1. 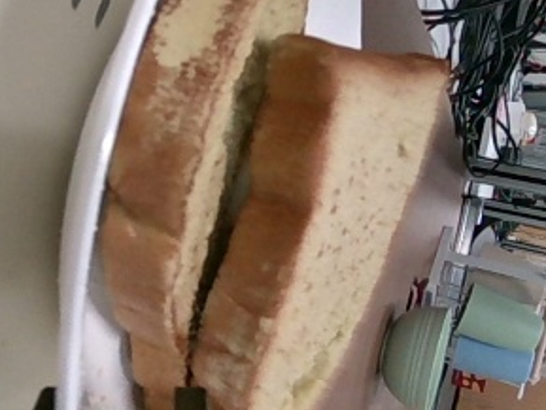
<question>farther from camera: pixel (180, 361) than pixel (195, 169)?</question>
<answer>yes</answer>
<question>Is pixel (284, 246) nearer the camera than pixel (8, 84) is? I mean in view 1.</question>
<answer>no</answer>
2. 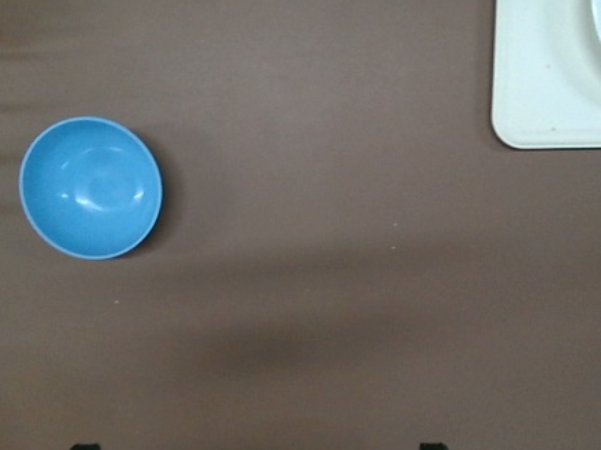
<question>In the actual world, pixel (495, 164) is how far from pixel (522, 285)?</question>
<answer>5.2 inches</answer>
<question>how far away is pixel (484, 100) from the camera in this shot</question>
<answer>21.6 inches</answer>
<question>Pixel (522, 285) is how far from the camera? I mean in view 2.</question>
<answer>22.3 inches</answer>
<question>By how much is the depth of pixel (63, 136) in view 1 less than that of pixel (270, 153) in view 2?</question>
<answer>14.8 inches</answer>
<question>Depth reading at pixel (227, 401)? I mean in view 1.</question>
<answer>7.3 inches</answer>
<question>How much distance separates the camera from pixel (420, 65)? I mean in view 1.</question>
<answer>8.4 inches</answer>
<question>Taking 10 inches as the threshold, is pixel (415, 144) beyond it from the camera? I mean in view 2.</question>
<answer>yes</answer>
